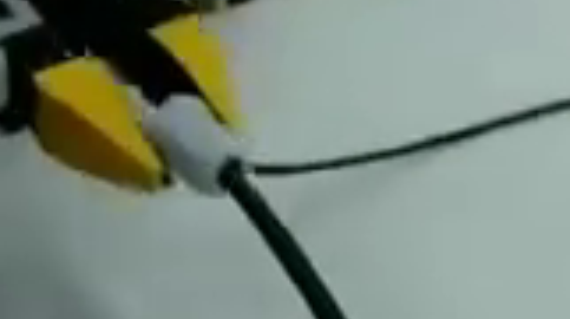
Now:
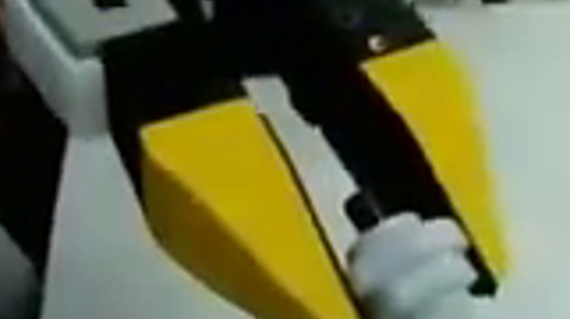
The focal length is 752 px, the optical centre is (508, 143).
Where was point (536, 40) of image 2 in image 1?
[278, 22]
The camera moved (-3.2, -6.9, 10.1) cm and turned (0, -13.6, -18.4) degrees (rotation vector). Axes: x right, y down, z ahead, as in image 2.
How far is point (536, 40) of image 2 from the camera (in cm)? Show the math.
Match in image 1: (278, 22)
Lens distortion: too large to triangulate
Depth by eye ≈ 61.7 cm
